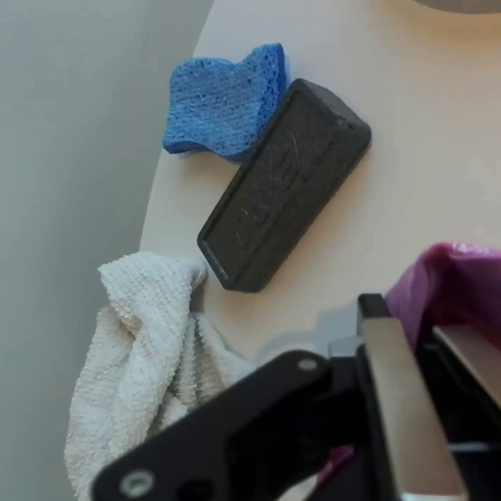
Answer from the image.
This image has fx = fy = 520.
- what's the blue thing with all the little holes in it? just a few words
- a blue sponge
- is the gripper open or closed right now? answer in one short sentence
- it looks at least partly open, with a gap between its fingers.
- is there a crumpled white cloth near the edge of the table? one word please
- yes
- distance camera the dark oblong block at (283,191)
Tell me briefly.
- Around 28.9 cm.
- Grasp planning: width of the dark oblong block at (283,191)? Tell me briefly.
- Roughly 5.5 cm.
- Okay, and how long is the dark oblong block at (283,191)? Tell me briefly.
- I make the dark oblong block at (283,191) about 12.9 cm.
